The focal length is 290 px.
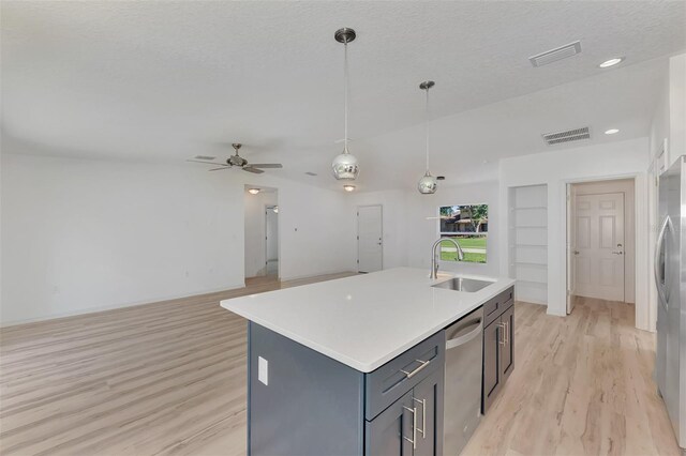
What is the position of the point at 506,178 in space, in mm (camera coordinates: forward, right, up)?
(4922, 2785, 849)

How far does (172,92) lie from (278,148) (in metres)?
2.14

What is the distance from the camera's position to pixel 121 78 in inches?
92.8

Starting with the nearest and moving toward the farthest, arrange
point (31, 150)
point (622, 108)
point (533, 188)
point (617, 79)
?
point (617, 79)
point (622, 108)
point (31, 150)
point (533, 188)

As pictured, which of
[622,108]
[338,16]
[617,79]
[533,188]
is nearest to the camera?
[338,16]

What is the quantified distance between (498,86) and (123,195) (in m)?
5.69

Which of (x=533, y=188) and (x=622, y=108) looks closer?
(x=622, y=108)

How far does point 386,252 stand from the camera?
8117 millimetres

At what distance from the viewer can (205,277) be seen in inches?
230

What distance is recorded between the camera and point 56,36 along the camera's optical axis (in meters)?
1.83

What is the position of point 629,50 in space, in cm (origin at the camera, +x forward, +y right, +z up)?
(213, 212, 131)

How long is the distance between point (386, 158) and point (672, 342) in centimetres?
449

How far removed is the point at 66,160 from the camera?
4422mm

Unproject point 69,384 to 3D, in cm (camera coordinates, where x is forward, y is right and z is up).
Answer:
(249, -236, -135)

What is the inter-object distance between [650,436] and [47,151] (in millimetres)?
6949

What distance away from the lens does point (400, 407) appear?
3.78ft

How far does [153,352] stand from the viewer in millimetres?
3107

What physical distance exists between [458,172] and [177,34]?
5.41 meters

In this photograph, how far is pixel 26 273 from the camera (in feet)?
13.5

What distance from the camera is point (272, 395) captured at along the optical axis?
1443 mm

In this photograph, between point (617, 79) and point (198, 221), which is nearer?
point (617, 79)

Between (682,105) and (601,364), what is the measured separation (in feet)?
7.75

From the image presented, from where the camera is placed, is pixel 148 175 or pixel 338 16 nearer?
pixel 338 16
